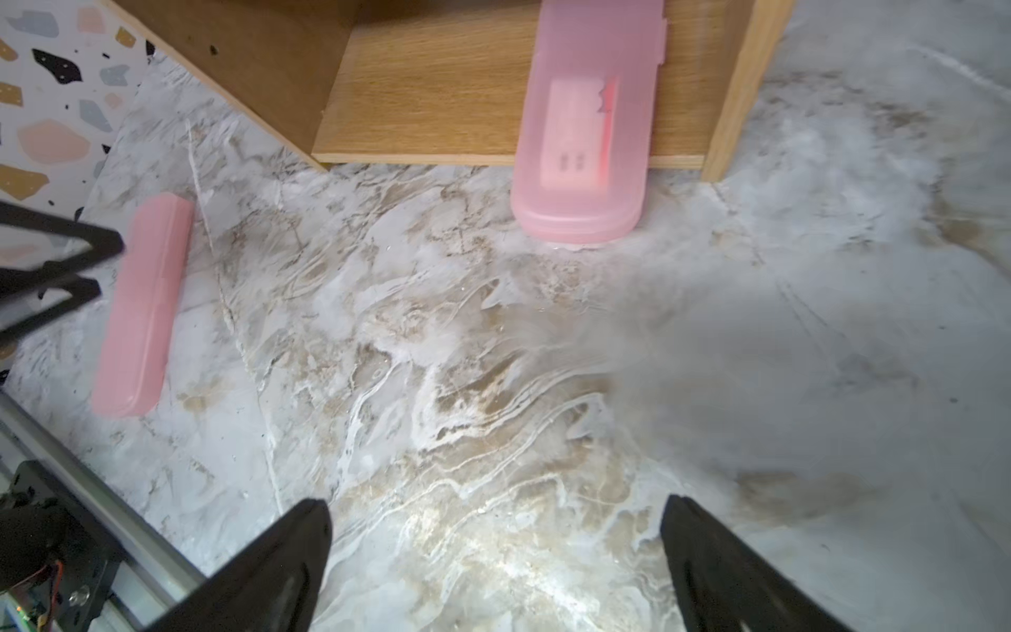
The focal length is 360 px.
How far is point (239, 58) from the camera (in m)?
0.244
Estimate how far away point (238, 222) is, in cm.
35.4
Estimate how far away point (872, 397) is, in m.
0.163
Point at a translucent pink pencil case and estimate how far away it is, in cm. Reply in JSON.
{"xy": [149, 279], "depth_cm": 35.3}
